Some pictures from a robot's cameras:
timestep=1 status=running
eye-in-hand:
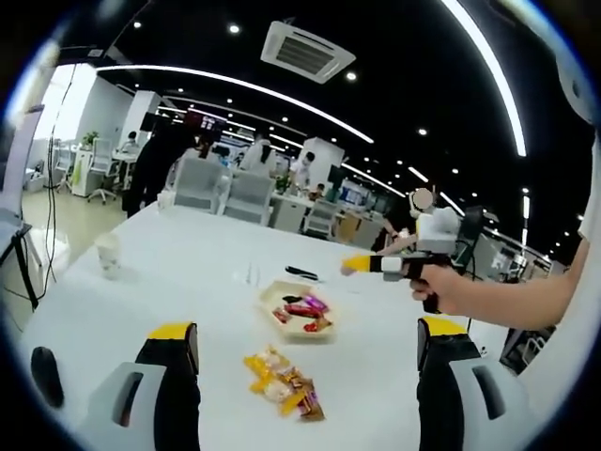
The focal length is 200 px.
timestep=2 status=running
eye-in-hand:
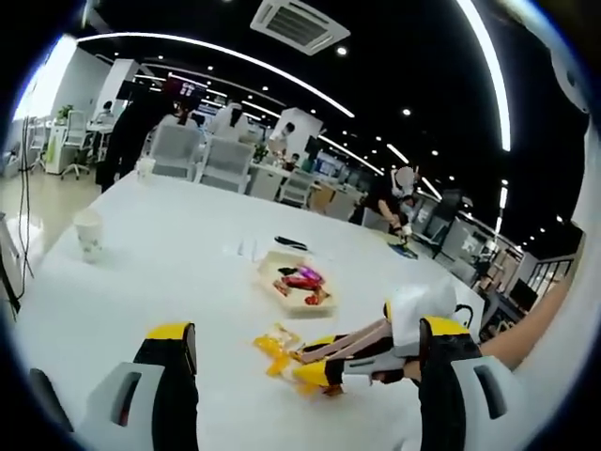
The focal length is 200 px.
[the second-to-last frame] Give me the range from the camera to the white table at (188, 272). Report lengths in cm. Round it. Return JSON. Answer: {"value_cm": 44}
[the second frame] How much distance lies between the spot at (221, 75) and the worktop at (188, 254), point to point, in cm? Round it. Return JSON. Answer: {"value_cm": 553}
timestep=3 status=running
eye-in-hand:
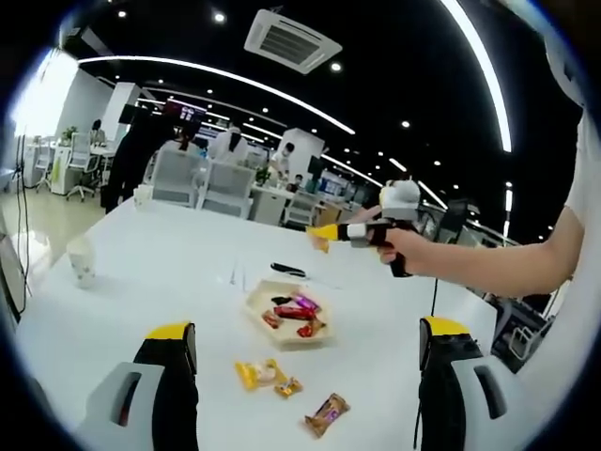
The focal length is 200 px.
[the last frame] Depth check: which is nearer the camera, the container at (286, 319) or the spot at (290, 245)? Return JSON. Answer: {"value": "container at (286, 319)"}
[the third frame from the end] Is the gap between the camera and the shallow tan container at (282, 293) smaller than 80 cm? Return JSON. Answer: {"value": true}
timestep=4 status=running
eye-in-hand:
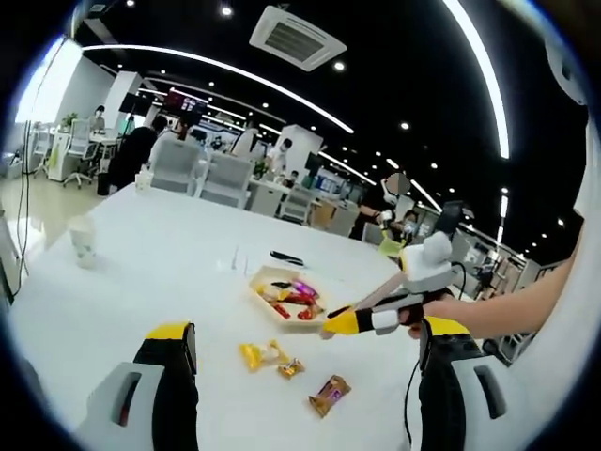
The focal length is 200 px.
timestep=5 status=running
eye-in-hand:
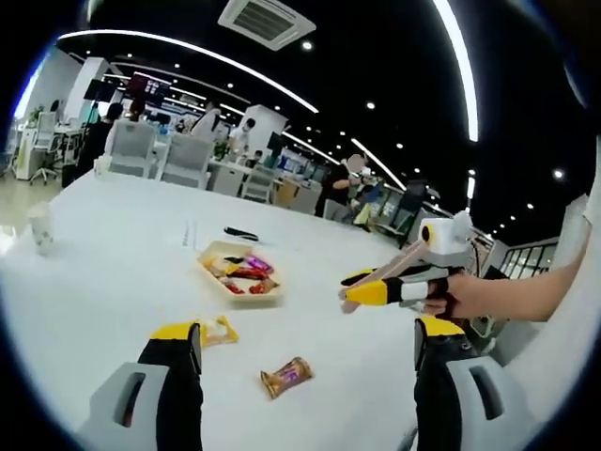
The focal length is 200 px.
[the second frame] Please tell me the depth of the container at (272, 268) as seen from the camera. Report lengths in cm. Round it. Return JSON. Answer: {"value_cm": 49}
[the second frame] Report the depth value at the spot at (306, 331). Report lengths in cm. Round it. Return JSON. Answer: {"value_cm": 34}
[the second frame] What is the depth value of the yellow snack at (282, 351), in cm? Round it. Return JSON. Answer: {"value_cm": 26}
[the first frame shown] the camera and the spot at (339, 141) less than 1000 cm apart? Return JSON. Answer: {"value": true}
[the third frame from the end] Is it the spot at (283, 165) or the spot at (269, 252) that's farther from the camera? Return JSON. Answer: {"value": "spot at (283, 165)"}
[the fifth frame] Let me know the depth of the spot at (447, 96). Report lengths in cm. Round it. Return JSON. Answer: {"value_cm": 179}
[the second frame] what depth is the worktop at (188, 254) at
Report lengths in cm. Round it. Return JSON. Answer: {"value_cm": 39}
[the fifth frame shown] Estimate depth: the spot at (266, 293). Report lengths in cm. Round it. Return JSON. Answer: {"value_cm": 39}
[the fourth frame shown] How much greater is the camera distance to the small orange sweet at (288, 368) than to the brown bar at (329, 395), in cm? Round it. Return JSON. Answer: {"value_cm": 4}
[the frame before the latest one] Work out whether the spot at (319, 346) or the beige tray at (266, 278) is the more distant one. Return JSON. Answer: {"value": "beige tray at (266, 278)"}
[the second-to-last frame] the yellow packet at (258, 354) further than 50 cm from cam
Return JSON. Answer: {"value": false}
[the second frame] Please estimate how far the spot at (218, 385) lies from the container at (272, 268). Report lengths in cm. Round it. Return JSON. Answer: {"value_cm": 33}
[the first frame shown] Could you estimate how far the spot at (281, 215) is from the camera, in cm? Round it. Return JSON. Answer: {"value_cm": 291}
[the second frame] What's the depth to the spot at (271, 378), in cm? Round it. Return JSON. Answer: {"value_cm": 22}
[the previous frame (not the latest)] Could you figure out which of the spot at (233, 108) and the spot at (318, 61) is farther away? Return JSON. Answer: {"value": "spot at (233, 108)"}
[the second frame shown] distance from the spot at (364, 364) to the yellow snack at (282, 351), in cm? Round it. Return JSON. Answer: {"value_cm": 14}
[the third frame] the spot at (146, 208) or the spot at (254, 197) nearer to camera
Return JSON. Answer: {"value": "spot at (146, 208)"}
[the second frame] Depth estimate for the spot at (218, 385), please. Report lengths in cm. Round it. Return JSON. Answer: {"value_cm": 18}
